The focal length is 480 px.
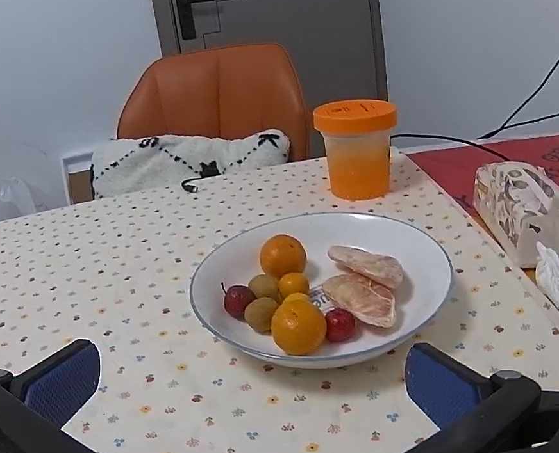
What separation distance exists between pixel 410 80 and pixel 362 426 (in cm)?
160.1

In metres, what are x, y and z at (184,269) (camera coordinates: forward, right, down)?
(0.472, -0.094, 0.042)

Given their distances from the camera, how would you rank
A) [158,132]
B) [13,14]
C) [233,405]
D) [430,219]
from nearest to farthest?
[233,405], [430,219], [158,132], [13,14]

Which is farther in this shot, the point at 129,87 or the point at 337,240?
the point at 129,87

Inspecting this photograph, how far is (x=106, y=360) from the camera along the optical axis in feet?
1.17

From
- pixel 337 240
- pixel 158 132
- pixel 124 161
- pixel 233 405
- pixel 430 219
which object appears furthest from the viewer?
pixel 158 132

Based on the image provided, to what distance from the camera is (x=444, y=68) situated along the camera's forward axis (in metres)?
1.40

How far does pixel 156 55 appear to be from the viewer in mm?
1715

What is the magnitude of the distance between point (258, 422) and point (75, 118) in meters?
1.75

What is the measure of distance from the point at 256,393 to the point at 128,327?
143 mm

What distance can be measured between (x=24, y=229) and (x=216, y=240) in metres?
0.32

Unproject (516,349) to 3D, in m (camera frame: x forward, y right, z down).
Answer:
(0.306, 0.170, 0.087)

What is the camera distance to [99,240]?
1.832ft

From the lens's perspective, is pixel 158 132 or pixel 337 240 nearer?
pixel 337 240

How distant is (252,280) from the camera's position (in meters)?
0.39

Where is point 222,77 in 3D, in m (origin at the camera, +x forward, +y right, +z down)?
(1.100, -0.132, -0.355)

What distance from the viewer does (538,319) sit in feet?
1.06

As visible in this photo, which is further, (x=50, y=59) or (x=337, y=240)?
(x=50, y=59)

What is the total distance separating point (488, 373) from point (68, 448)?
0.30 meters

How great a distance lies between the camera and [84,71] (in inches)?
66.13

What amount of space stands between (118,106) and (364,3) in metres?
1.06

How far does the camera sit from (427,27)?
1437mm

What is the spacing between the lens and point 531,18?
3.028 ft
